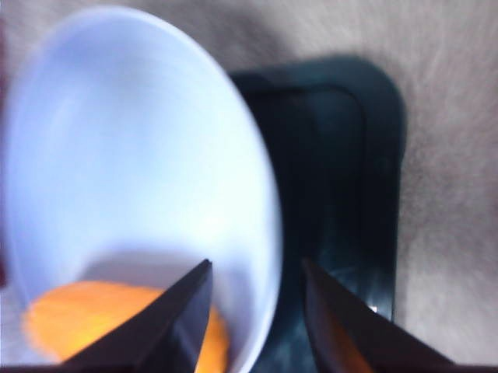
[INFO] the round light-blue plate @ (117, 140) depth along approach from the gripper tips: 0.100 m
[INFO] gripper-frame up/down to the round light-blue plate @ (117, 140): up by 0.022 m
